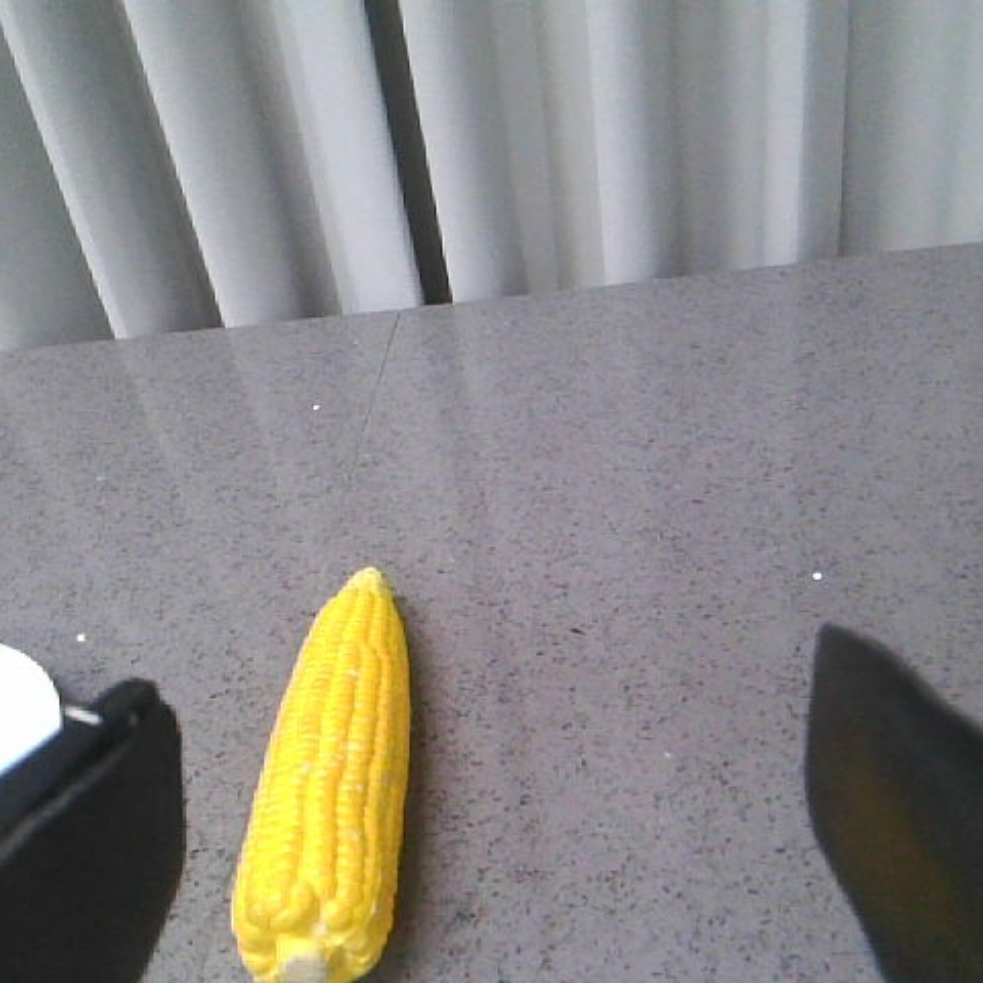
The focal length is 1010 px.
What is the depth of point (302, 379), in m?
0.67
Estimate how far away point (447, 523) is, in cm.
51.1
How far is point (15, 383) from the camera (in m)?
0.73
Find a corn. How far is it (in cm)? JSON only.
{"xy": [316, 871], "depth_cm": 29.2}
